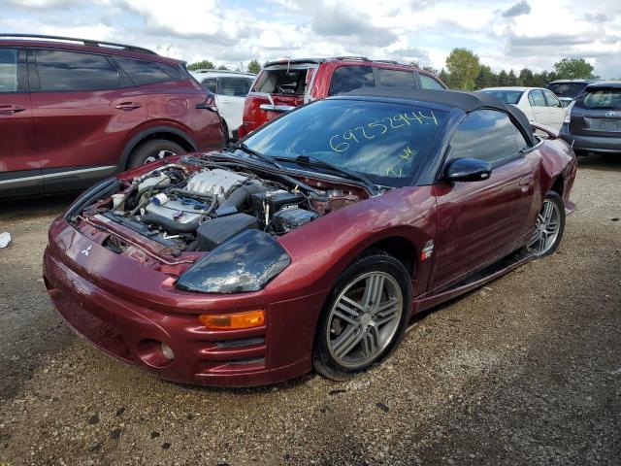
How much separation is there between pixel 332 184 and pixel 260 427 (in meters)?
1.37

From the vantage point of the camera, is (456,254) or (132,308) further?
(456,254)

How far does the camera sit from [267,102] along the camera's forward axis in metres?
7.31

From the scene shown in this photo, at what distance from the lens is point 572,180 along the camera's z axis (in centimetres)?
491

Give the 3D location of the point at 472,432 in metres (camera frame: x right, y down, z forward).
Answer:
(0.74, 0.91, 2.38)

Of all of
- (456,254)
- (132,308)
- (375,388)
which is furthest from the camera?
(456,254)

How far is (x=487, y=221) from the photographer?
338cm

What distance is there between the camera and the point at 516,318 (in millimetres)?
3516

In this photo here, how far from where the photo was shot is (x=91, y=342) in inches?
96.3

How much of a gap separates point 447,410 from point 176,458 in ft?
4.20

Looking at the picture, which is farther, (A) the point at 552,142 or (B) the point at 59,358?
(A) the point at 552,142

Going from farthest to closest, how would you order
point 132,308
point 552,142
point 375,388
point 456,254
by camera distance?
point 552,142
point 456,254
point 375,388
point 132,308

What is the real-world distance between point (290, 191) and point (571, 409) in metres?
1.85

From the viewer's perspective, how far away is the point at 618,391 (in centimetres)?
271

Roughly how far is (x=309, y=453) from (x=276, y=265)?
81 cm

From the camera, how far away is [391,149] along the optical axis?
3189mm

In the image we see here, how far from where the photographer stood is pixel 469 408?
8.37ft

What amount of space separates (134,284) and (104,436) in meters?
0.67

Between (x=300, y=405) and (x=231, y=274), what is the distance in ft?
2.57

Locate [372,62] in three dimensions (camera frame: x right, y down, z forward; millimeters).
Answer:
(891, -2462, 7527)

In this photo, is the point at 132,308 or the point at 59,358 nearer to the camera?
the point at 132,308

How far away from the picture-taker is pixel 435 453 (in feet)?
7.33

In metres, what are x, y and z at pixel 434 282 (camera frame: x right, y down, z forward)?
(0.74, 0.30, 3.11)
